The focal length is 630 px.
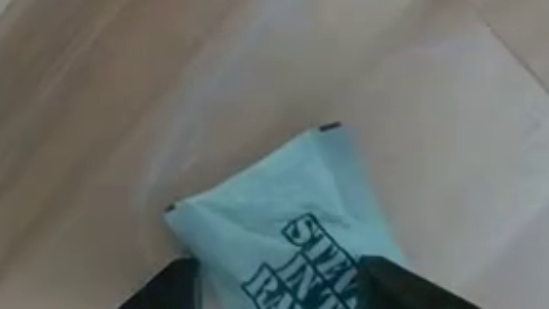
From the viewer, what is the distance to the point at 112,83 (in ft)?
0.31

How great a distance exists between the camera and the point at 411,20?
0.345ft

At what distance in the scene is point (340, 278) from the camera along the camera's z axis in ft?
0.37

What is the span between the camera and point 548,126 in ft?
0.39

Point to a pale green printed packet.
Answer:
(297, 288)

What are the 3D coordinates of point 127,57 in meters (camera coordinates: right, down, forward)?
(-0.022, -0.015, 0.095)

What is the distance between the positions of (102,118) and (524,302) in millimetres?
91

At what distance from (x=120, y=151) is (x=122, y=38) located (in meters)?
0.02

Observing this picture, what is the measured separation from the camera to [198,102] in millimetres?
100

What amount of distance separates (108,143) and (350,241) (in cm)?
4.5

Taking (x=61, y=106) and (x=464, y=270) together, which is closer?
(x=61, y=106)

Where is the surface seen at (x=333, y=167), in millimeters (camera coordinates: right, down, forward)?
(10, 2, 108)

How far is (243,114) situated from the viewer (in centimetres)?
10.3

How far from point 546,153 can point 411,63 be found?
0.111ft

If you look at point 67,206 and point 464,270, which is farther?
point 464,270

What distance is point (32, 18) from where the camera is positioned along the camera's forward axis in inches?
3.51

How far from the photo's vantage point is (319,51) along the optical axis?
10.3cm
